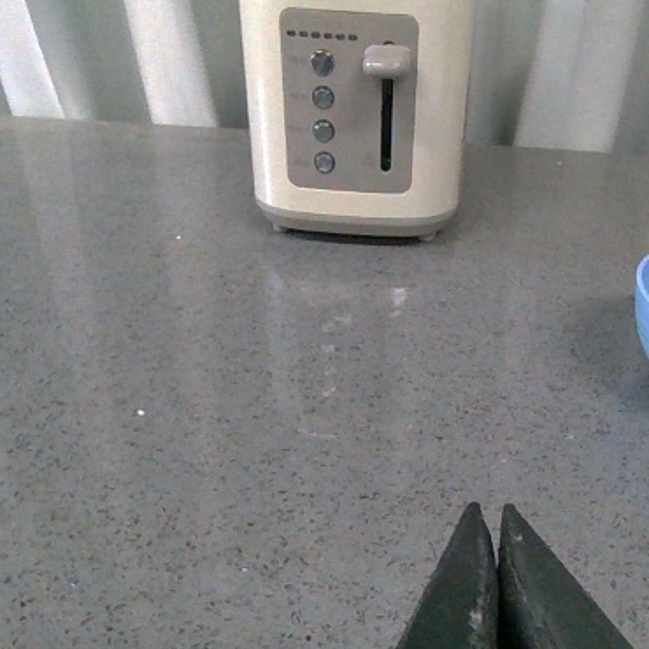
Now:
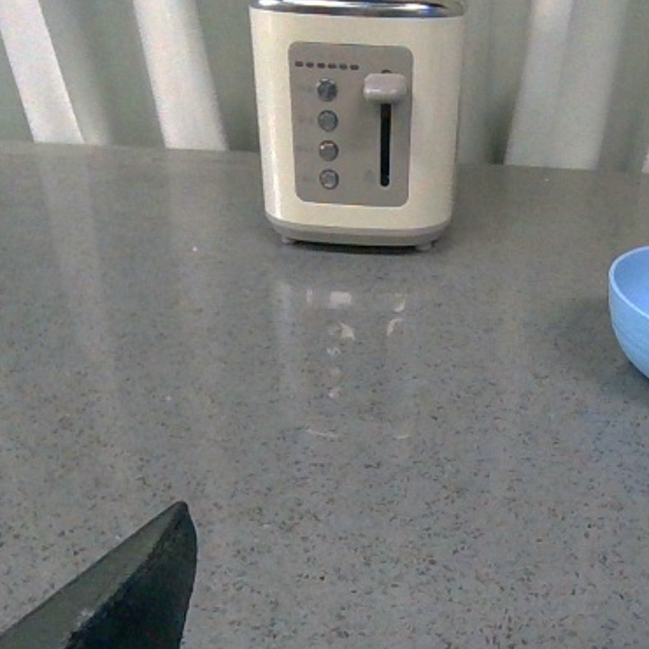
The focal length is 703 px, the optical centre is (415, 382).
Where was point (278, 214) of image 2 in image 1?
[268, 200]
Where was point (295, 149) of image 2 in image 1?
[287, 129]
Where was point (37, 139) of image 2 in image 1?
[15, 113]
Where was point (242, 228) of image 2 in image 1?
[231, 215]
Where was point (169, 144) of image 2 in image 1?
[155, 120]
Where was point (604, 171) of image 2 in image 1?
[620, 154]
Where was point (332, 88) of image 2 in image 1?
[328, 61]
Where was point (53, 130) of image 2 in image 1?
[32, 103]
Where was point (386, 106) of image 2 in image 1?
[388, 81]
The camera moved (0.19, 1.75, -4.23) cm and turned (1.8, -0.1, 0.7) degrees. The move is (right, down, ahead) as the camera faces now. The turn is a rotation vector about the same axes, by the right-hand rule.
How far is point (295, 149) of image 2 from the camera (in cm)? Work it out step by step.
Same point in image 1: (287, 129)
Lens distortion: small
Corrected for the turn = (287, 129) rotated by (-1.8, 0.1, -0.7) degrees = (287, 155)
Disparity in x = 287 − 295 = -8 px, too small to triangulate
Estimated depth ≈ 50.2 cm
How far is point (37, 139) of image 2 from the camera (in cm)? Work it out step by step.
Same point in image 1: (15, 113)
Lens distortion: small
Corrected for the turn = (15, 113) rotated by (-1.8, 0.1, -0.7) degrees = (18, 143)
Disparity in x = 18 − 37 = -19 px
Pixels from centre = 18 − 415 = -397 px
Depth = (focal length × move right − pixels from centre × move ahead) ÷ disparity = (703 × 0.19 − (-397) × (-4.23)) ÷ (-19) = (133.57 − 1679.31) ÷ (-19) = -1545.74 ÷ (-19) = 81.4 cm
